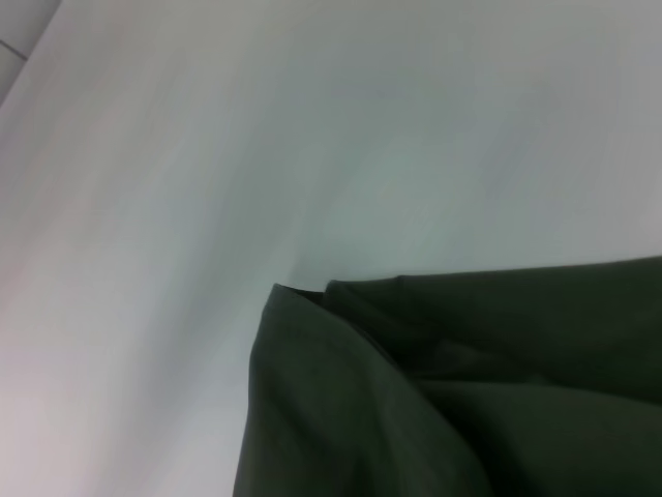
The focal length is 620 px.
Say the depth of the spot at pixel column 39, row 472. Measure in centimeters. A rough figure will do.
46cm
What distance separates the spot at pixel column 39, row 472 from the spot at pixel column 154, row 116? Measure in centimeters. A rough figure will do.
30cm
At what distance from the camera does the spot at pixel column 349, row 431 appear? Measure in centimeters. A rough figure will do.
31cm
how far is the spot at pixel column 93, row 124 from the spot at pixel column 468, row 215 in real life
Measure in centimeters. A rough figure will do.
41cm
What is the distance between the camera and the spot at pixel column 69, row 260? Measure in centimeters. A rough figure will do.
54cm
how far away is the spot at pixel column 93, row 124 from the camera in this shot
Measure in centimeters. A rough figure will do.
60cm
